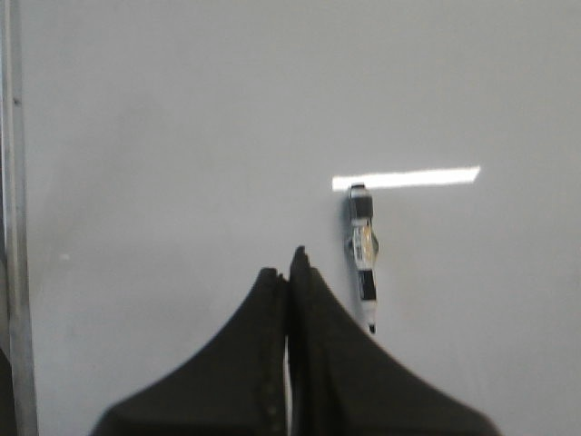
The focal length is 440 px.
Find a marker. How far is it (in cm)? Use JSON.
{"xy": [364, 244], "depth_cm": 40.0}
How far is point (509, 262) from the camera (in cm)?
41.3
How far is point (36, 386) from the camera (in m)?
0.425
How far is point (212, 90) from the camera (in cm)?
42.5
